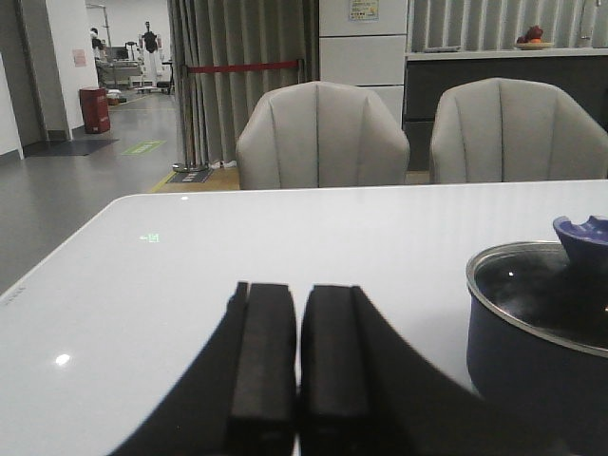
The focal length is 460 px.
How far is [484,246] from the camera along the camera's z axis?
0.633 m

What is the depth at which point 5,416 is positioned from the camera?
359mm

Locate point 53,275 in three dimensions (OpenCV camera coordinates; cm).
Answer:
(-30.3, 8.2, 56.8)

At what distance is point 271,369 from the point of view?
0.267 feet

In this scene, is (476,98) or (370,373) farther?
(476,98)

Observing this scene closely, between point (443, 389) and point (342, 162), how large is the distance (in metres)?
1.231

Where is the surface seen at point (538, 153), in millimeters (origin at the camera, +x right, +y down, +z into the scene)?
(627, -144, 1262)

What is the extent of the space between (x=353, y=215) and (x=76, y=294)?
420 millimetres

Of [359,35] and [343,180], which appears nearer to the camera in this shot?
[343,180]

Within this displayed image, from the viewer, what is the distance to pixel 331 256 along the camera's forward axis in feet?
2.016

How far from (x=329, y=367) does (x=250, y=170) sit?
1129 mm

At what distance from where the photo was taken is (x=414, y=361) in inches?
3.10

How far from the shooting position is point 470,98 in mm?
1277

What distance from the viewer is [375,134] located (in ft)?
4.069

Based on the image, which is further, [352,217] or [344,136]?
[344,136]

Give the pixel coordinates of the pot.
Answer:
(532, 323)

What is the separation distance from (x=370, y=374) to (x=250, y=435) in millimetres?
22

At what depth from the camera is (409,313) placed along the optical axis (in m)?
0.482
